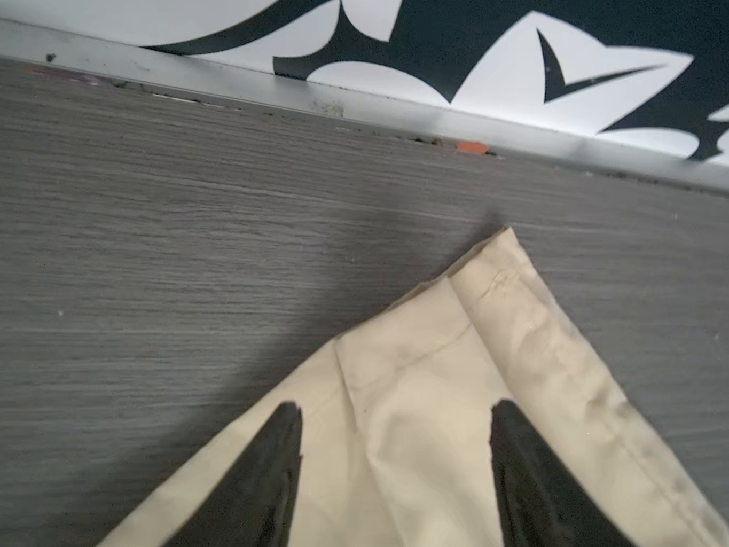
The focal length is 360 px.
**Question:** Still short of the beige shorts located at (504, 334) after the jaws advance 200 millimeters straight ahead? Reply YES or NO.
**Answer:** NO.

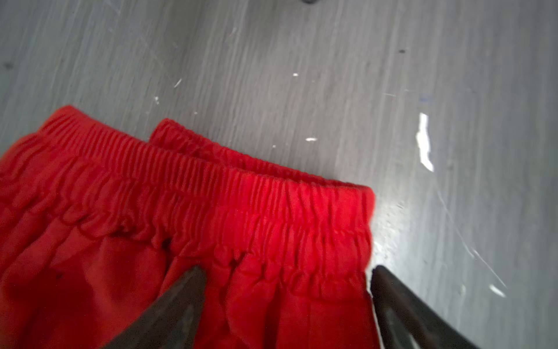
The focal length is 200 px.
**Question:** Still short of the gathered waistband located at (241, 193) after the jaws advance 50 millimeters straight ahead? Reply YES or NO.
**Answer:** NO.

